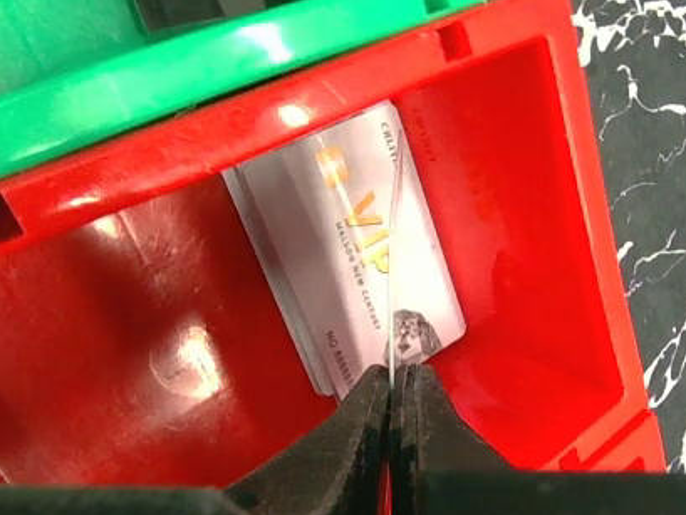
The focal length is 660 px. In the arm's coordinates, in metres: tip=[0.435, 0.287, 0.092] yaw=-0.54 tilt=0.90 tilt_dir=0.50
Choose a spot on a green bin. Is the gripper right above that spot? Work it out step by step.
Green bin: pixel (29, 61)
Going straight down, the gripper lands at: (282, 329)
Offset right in the picture ≈ -0.063 m
Offset up in the picture ≈ 0.072 m
Picture right, in the arm's axes = (cos(yaw), sin(yaw)) = (cos(-0.54), sin(-0.54)) = (0.858, -0.514)
Picture up, in the arm's axes = (-sin(yaw), cos(yaw)) = (0.514, 0.858)
Move = offset right × picture right + offset up × picture up = -0.063 × (0.858, -0.514) + 0.072 × (0.514, 0.858) = (-0.017, 0.094) m
Target = tip + move = (0.435, 0.287) + (-0.017, 0.094) = (0.418, 0.381) m
Length of the move = √((-0.017)² + 0.094²) = 0.096 m
Lined up (within 0.02 m)? 0.096 ≥ 0.02, so no
